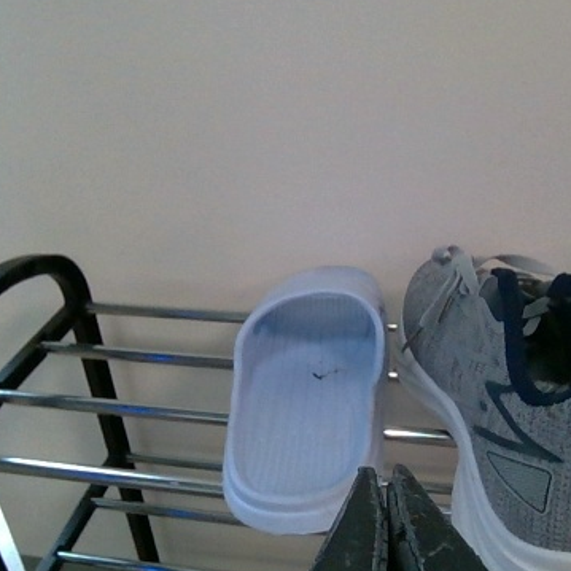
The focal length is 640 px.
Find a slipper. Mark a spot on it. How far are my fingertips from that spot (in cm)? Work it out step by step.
Where the fingertips would meet: pixel (382, 485), depth ≈ 10.0 cm
Slipper: pixel (309, 392), depth ≈ 38.9 cm
Ahead = object depth - fingertip depth = 38.9 - 10.0 = 28.9 cm
Right of the fingertips ≈ -2.2 cm
Down from the fingertips ≈ 0.7 cm
Total distance = sqrt(ahead^2 + right^2 + down^2) = sqrt(28.9^2 + (-2.2)^2 + 0.7^2) = 29.0 cm
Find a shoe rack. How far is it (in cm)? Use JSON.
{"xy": [23, 371], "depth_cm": 45.2}
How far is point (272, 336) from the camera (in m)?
0.423
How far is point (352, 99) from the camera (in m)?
0.439
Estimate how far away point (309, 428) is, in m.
0.359
